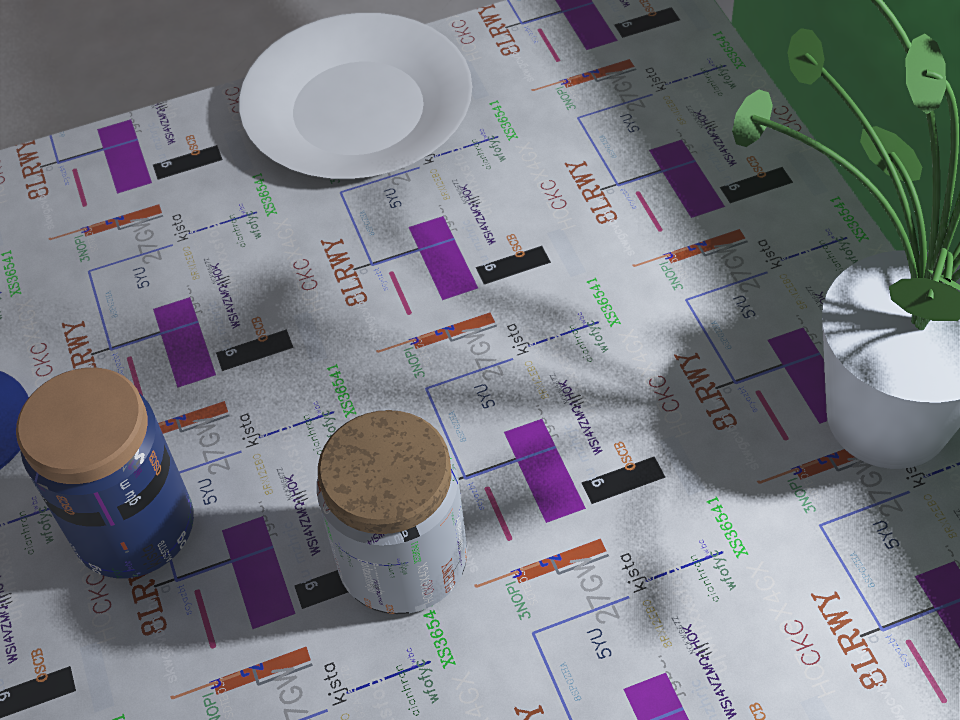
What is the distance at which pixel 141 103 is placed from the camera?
2.119 m

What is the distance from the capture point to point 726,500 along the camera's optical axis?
0.909 meters

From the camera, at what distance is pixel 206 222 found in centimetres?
106.7

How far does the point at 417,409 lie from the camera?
96.1 centimetres

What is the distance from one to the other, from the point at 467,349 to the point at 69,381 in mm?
277

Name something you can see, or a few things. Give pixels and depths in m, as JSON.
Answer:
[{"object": "plate", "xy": [355, 95], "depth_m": 1.130}]

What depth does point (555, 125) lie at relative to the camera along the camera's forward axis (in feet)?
3.628

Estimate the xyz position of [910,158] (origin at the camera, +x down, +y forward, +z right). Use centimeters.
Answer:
(-11.4, 81.8, 24.4)

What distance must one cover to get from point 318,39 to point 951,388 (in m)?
0.583

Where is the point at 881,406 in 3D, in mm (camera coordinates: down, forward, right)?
(27, 845, 235)

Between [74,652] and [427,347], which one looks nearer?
[74,652]

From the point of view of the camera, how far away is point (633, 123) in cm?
110.3

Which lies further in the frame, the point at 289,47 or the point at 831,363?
the point at 289,47

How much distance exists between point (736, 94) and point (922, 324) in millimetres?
331

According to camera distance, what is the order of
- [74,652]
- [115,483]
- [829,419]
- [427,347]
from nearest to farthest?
[115,483]
[74,652]
[829,419]
[427,347]

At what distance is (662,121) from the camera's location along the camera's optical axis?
110.2 centimetres

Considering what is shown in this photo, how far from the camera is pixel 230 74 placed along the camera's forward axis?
2.145 m

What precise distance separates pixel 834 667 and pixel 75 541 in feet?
1.493
